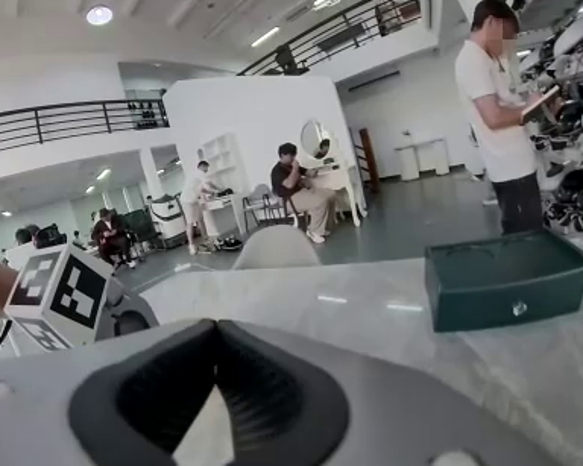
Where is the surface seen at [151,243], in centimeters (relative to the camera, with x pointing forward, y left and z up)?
(431.5, 298.1, -29.1)

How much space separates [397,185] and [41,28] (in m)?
9.099

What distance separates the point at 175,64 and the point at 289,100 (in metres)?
4.614

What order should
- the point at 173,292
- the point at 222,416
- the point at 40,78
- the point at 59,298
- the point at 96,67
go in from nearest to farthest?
the point at 59,298
the point at 222,416
the point at 173,292
the point at 40,78
the point at 96,67

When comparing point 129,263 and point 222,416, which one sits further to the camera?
point 129,263

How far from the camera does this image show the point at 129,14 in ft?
11.475

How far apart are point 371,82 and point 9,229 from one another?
1093.5cm

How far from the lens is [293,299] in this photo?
52.3 cm

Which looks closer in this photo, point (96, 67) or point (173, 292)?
point (173, 292)

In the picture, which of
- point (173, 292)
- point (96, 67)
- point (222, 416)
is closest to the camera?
point (222, 416)

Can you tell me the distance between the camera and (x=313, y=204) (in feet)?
9.509

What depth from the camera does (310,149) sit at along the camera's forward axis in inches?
144.34

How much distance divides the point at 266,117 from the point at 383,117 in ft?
9.656

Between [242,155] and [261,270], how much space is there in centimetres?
398.0

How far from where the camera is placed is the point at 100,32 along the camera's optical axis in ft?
10.229

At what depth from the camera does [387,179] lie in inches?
221.40

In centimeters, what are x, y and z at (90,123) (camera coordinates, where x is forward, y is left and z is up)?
(337.4, 428.3, 241.4)

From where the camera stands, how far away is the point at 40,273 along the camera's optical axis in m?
0.119

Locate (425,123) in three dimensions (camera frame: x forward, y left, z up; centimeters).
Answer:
(468.7, -306.7, 225.2)

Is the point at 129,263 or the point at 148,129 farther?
the point at 148,129

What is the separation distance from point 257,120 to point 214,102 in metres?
1.128

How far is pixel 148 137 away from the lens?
4.457 m

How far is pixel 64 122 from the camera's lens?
9.457 feet
